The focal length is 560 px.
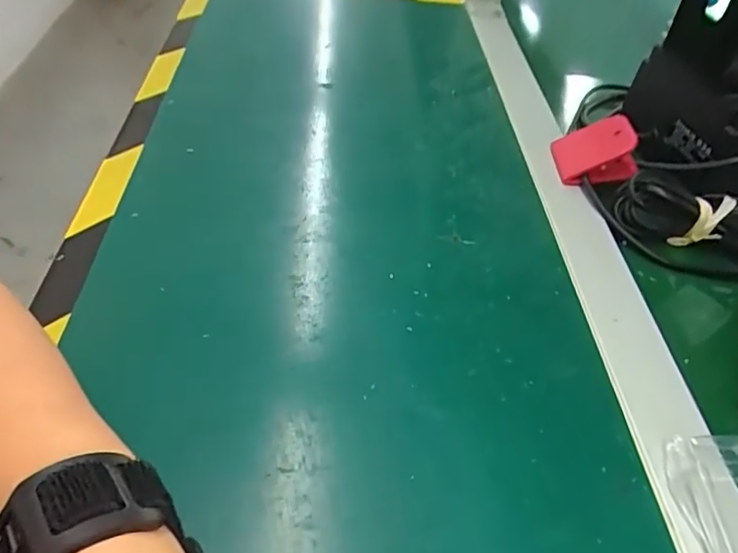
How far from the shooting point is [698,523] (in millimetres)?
234

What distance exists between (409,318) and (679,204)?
0.211 metres

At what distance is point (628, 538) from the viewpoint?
23.4 centimetres

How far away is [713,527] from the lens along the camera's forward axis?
22.8cm

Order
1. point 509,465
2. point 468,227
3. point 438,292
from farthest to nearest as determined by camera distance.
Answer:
point 468,227 > point 438,292 > point 509,465

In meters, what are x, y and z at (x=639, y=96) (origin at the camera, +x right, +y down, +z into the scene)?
(0.220, -0.147, 0.454)

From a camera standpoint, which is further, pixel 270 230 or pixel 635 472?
pixel 270 230

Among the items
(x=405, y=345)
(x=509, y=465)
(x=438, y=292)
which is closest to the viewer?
(x=509, y=465)

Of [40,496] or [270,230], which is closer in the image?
[40,496]

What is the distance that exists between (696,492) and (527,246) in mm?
171

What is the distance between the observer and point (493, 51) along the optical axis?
23.71 inches

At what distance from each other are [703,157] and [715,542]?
27.7cm

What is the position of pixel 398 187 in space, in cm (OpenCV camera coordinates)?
(2.0, -6.2, 39.1)

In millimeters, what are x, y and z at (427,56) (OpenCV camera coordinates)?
(64, -240, 608)

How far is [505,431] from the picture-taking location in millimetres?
264

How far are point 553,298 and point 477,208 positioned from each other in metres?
0.087

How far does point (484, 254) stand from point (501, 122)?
0.152 metres

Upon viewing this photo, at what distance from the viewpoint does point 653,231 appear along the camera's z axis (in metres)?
0.377

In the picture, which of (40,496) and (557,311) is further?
(557,311)

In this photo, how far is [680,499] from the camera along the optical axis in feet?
0.795

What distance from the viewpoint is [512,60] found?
60.0 centimetres

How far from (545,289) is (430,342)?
87 millimetres

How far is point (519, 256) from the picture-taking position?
1.156 feet
